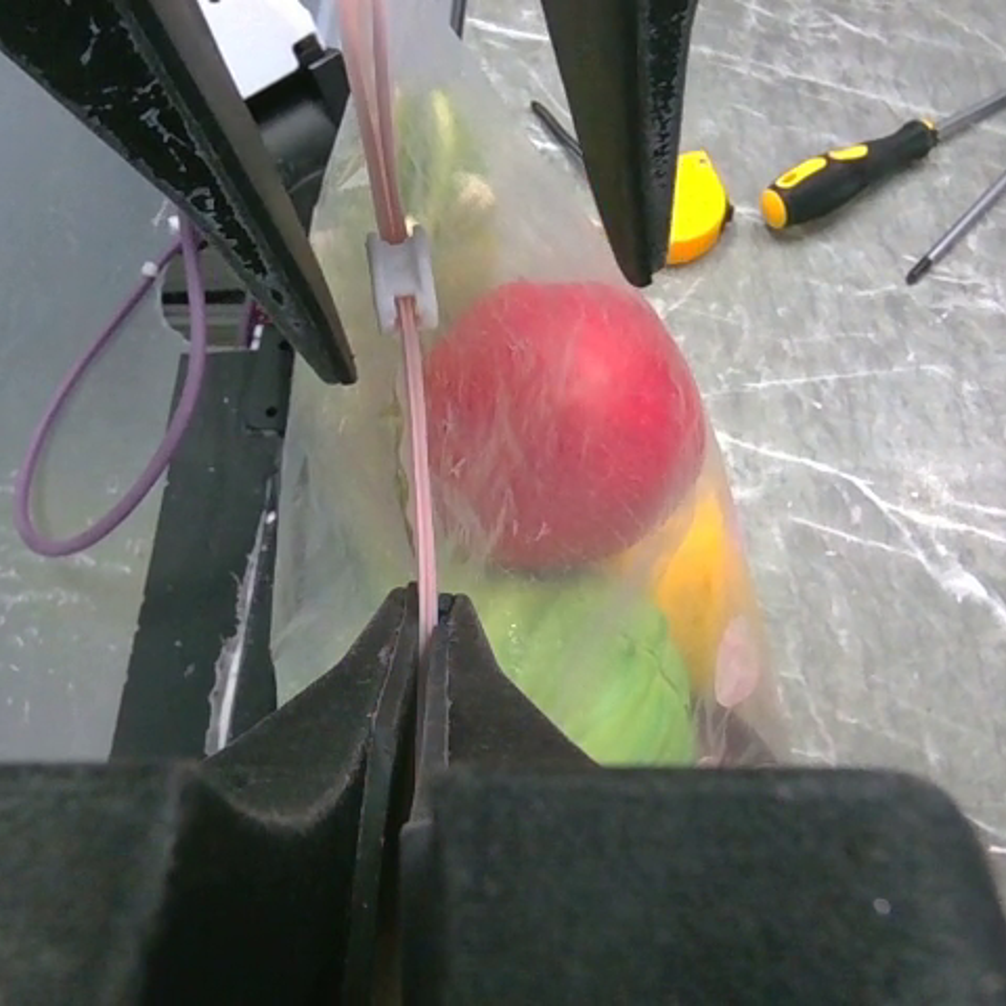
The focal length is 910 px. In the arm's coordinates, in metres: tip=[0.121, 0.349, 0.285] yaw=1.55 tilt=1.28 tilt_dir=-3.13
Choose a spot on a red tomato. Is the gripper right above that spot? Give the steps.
Red tomato: pixel (569, 434)
Spot straight below the gripper: (532, 788)
Offset right in the picture: about 0.024 m
Offset up in the picture: about 0.055 m
Picture right, in the arm's axes = (cos(yaw), sin(yaw)) = (cos(1.55), sin(1.55)) = (0.021, 1.000)
Picture up, in the arm's axes = (-sin(yaw), cos(yaw)) = (-1.000, 0.021)
Move = offset right * picture right + offset up * picture up = 0.024 * (0.021, 1.000) + 0.055 * (-1.000, 0.021) = (-0.054, 0.025) m
New position = tip + move = (0.121, 0.349) + (-0.054, 0.025) = (0.067, 0.374) m
Length of the move = sqrt((-0.054)^2 + 0.025^2) = 0.060 m
Lined up (within 0.02 m)? 0.060 >= 0.02, so no
